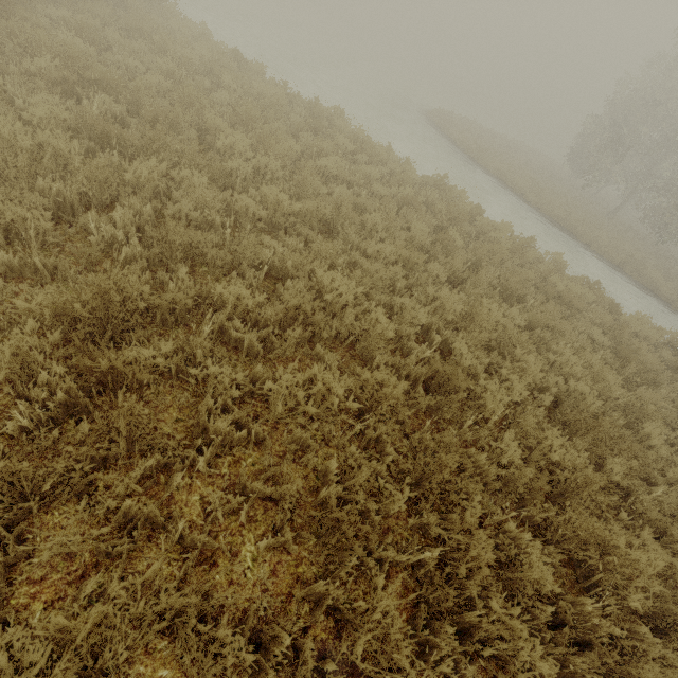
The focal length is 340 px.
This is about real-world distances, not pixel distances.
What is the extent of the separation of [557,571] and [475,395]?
84.7 inches

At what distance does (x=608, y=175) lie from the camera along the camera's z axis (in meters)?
25.7

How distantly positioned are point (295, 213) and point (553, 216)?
1757 cm

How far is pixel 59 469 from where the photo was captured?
7.22 ft

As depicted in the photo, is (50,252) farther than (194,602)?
Yes

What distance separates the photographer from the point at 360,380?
3914 millimetres

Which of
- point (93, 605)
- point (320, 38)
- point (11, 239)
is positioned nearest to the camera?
point (93, 605)

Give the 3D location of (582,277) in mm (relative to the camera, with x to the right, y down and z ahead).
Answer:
(7346, -1872, 10242)

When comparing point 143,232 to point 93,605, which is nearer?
point 93,605

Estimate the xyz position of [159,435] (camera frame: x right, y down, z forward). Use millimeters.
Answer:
(-1380, 745, 2605)

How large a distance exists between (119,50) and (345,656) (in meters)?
11.1

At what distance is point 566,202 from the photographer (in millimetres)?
21125

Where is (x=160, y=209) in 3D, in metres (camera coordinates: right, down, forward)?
(-2.64, -1.92, 5.01)

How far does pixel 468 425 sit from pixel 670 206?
29.6m

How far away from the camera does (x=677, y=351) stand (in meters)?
10.1

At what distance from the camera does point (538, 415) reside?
202 inches

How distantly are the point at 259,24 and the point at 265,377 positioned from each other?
2798 centimetres

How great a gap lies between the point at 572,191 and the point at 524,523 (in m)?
31.9

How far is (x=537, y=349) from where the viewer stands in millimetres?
6832

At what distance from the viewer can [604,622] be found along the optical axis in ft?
10.1

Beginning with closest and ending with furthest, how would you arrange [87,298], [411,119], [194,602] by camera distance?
[194,602] → [87,298] → [411,119]

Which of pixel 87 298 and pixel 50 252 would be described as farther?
pixel 50 252

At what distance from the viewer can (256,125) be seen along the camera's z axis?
772 centimetres
